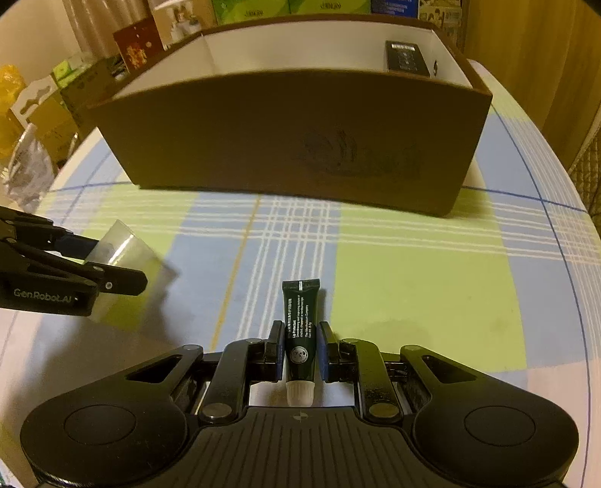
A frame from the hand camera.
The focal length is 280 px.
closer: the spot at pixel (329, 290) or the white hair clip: not in the image
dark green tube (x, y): (299, 332)
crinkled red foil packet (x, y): no crinkled red foil packet visible
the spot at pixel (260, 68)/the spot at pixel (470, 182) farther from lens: the spot at pixel (260, 68)
